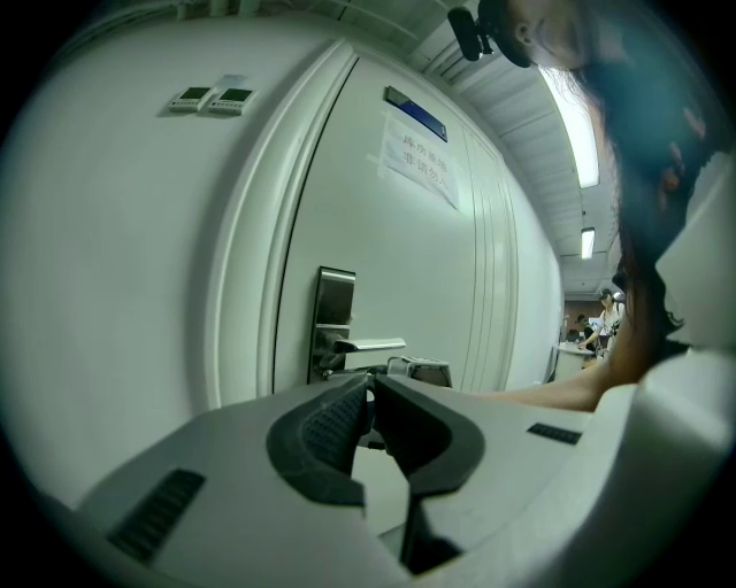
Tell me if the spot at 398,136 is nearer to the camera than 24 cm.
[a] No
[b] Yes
a

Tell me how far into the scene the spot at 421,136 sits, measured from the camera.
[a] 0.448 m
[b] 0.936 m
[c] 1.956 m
a

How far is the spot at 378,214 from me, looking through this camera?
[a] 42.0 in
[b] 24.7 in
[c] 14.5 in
c

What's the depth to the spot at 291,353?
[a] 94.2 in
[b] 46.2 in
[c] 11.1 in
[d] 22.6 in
c

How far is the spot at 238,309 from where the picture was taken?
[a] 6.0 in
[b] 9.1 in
b

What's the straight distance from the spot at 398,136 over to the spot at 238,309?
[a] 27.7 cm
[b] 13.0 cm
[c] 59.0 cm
c

